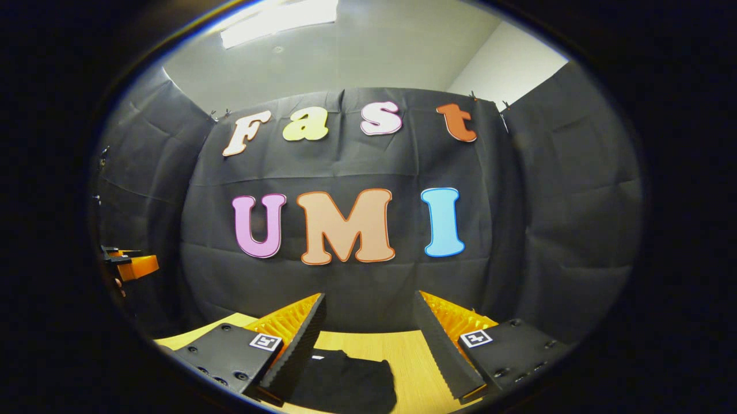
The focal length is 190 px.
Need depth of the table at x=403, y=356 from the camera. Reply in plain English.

The table at x=403, y=356 is at a depth of 44.9 centimetres.

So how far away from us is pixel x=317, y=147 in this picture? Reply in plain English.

From the lens, pixel x=317, y=147 is about 70.3 centimetres away.

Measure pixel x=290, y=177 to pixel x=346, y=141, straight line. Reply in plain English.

In the real scene, pixel x=290, y=177 and pixel x=346, y=141 are separated by 27.8 centimetres, point to point.

